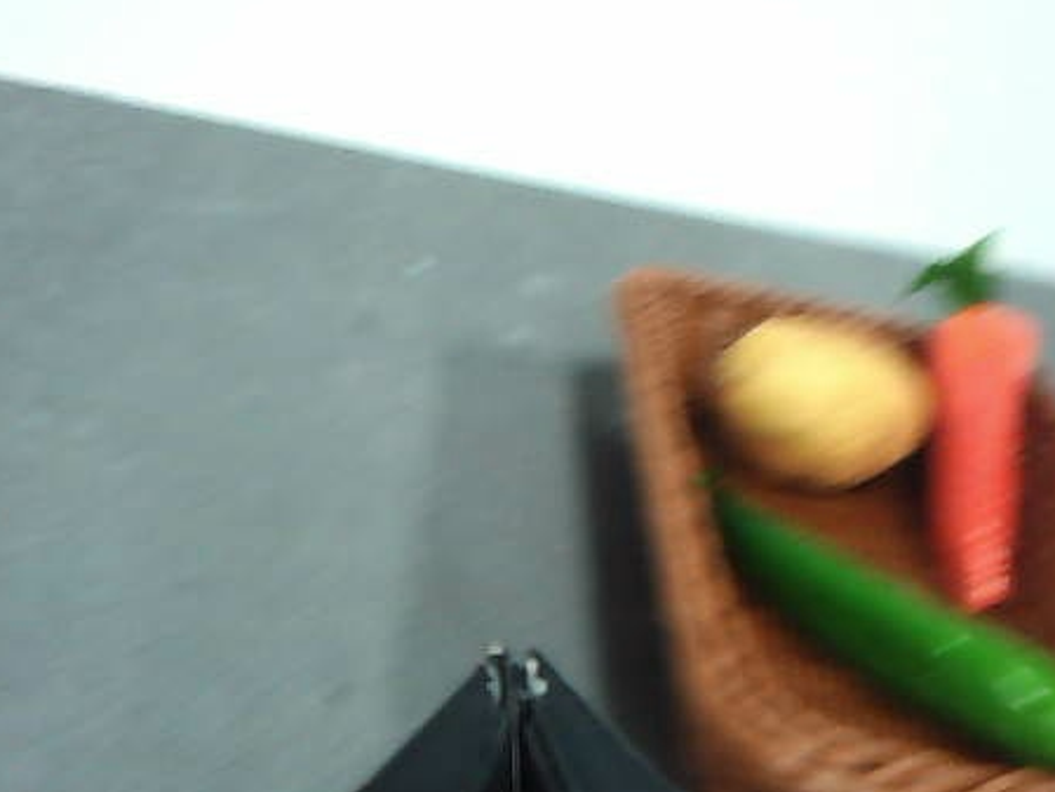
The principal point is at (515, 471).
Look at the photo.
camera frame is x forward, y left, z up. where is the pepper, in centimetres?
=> [31.7, -11.8, -4.9]
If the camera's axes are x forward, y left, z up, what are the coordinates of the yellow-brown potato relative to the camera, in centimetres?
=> [39.6, -11.5, 2.6]
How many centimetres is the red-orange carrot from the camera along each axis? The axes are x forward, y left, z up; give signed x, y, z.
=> [41.2, -17.9, 0.9]
